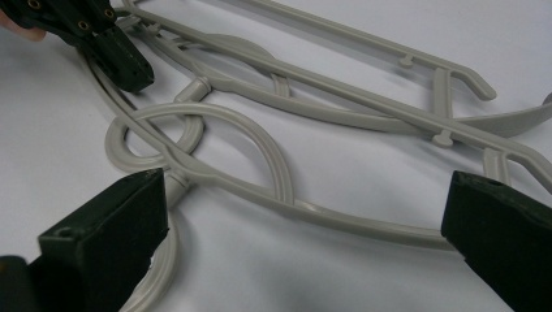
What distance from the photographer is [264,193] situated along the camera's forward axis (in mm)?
161

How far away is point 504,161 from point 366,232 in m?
0.09

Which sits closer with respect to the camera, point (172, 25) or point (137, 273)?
point (137, 273)

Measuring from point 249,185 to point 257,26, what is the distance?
16.1 cm

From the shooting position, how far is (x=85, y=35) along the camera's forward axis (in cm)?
17.4

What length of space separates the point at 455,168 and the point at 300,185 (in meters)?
0.09

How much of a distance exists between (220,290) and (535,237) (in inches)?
4.72

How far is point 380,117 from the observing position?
0.597 ft

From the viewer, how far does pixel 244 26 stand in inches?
9.98

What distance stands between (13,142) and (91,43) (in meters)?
0.09

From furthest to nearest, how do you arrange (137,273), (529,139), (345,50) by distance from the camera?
(345,50), (529,139), (137,273)

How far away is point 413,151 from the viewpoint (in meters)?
0.18

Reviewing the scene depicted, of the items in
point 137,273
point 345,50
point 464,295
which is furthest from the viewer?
point 345,50

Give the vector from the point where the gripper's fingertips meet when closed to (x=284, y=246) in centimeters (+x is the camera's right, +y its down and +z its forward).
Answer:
(-0.4, 3.8, 3.3)

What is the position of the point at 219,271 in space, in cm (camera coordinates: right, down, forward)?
(-2.7, 5.7, 14.0)

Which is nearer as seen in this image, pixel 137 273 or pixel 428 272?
pixel 137 273

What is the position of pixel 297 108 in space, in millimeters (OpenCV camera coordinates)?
(15, -33, 190)

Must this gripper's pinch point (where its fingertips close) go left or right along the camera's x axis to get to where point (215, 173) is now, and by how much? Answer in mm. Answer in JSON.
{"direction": "left", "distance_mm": 44}

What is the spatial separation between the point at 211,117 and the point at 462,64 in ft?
0.66

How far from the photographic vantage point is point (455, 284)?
0.13m

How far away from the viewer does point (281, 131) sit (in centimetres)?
18.7

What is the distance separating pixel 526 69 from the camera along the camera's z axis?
8.49 inches

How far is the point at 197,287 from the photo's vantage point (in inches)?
5.34

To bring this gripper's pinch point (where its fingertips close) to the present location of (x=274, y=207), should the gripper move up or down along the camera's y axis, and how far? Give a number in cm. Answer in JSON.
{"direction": "down", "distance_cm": 2.0}

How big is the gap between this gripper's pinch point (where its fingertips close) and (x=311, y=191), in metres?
0.05

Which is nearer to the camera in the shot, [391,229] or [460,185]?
[460,185]

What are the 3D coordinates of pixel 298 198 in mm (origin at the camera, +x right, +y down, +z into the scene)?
(14, 23, 160)
